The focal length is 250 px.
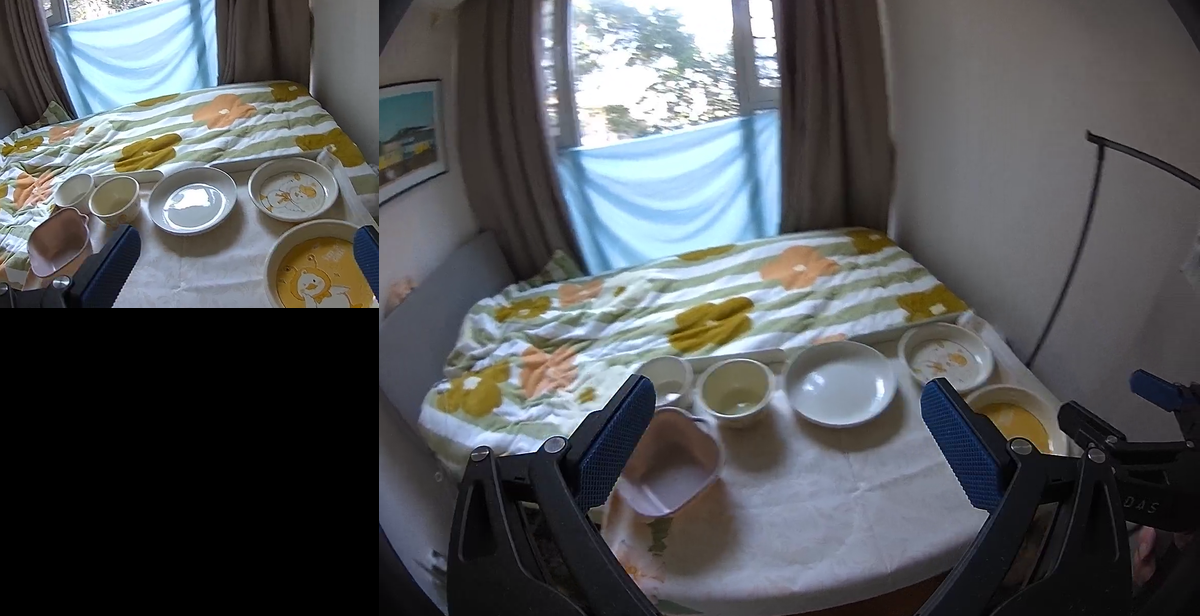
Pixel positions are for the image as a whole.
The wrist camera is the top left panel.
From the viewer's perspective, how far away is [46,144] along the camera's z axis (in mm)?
1290

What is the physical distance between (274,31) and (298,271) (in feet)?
4.579

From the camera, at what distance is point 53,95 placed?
1625mm

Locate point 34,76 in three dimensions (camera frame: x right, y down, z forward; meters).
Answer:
(-1.135, -0.529, 1.502)

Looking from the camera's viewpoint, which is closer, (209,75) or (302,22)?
(302,22)

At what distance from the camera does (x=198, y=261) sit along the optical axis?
394 mm

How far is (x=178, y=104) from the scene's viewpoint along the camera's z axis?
4.312ft

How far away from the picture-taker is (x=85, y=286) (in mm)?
73

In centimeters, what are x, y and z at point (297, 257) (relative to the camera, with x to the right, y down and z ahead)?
(16.3, 16.5, 34.9)

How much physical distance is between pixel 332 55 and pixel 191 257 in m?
1.170

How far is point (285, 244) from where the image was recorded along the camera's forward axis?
35.6cm

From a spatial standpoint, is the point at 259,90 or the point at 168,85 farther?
the point at 168,85

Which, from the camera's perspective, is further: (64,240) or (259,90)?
(259,90)

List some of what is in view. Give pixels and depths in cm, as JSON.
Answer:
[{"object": "white-clothed table", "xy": [203, 295], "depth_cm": 34.1}]

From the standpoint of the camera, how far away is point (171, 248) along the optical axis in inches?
16.89

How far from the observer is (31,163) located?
43.84 inches

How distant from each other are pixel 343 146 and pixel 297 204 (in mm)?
500

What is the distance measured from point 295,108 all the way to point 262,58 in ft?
1.620
